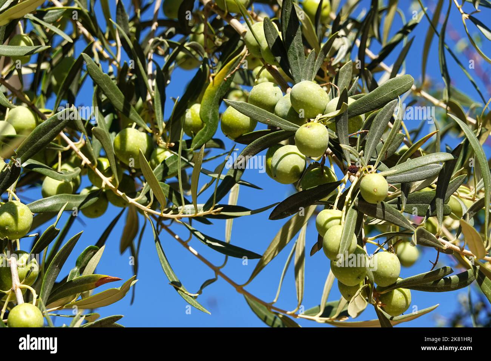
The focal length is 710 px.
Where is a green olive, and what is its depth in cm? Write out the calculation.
Location: (132, 146)
Opposite edges: (114, 148), (152, 145)
Size in pixels = √((152 - 114)² + (148 - 145)²) = 38 px
Real size ≈ 2.2 cm
Depth = focal length × real size / size in pixels = 710 × 2.2 / 38 = 41.1 cm
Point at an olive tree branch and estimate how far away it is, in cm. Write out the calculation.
Location: (237, 286)
Opposite edges: (162, 227), (332, 320)
Size in pixels = √((332 - 162)² + (320 - 227)²) = 194 px
Real size ≈ 11.6 cm
Depth = focal length × real size / size in pixels = 710 × 11.6 / 194 = 42.5 cm
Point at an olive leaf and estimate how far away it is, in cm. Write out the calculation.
Location: (214, 102)
Opposite edges: (196, 148), (241, 53)
Size in pixels = √((241 - 196)² + (148 - 53)²) = 105 px
Real size ≈ 5.8 cm
Depth = focal length × real size / size in pixels = 710 × 5.8 / 105 = 39.2 cm
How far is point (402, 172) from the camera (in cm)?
31.7
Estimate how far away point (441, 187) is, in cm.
32.6
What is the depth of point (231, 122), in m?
0.37
